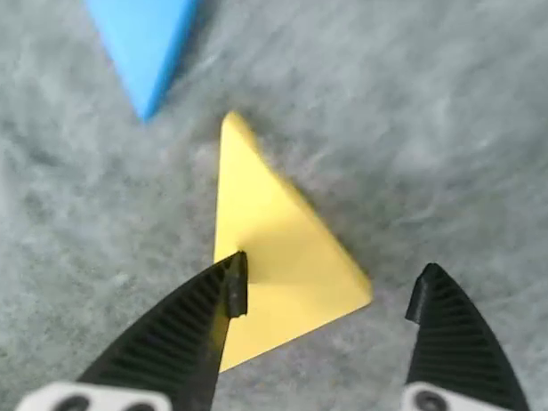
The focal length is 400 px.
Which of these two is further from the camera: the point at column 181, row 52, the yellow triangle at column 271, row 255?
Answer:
the yellow triangle at column 271, row 255
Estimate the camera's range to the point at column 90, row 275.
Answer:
138 mm
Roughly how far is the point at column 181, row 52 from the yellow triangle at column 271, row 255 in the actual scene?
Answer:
61 mm
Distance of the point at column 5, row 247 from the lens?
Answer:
136 mm
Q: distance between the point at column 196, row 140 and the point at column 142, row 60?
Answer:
25 mm
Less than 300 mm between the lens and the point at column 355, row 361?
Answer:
yes
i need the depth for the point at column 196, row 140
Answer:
112 mm
